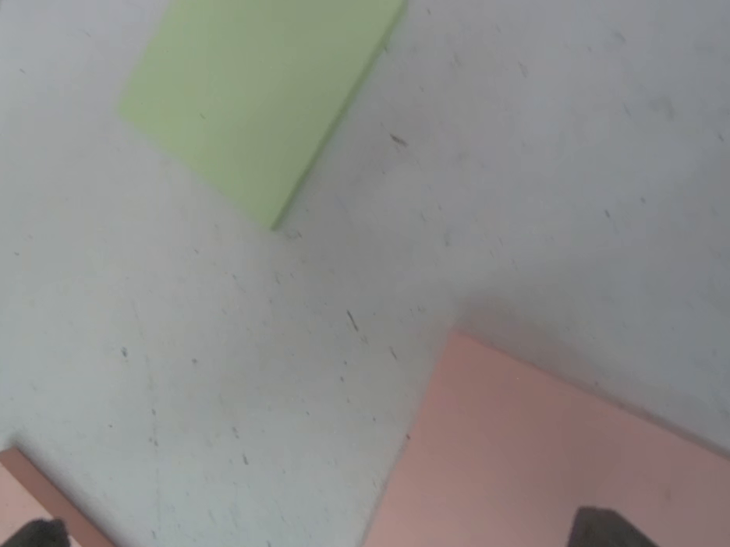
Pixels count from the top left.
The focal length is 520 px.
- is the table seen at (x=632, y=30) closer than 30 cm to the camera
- yes
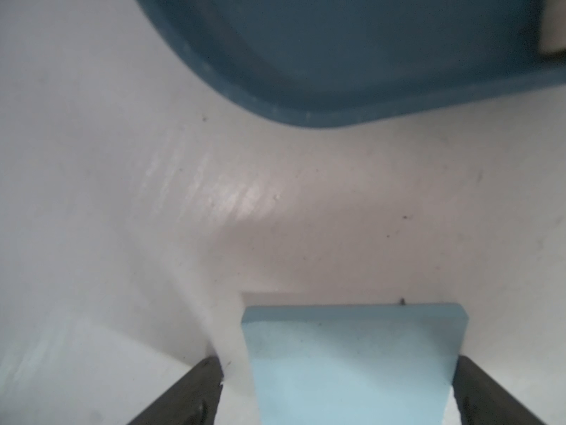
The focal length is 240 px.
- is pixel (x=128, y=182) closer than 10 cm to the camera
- yes
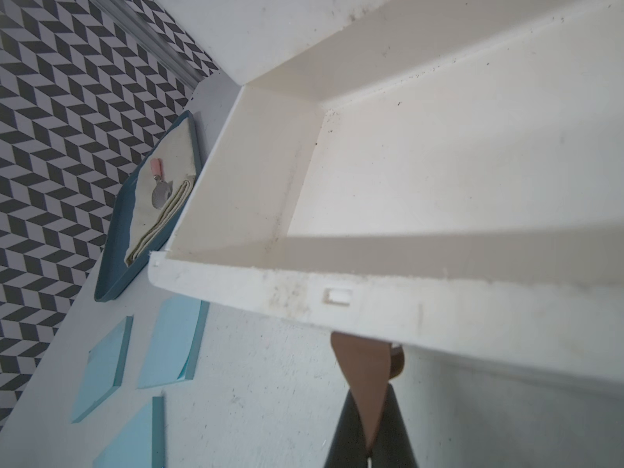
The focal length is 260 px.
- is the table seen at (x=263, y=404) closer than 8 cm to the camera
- no
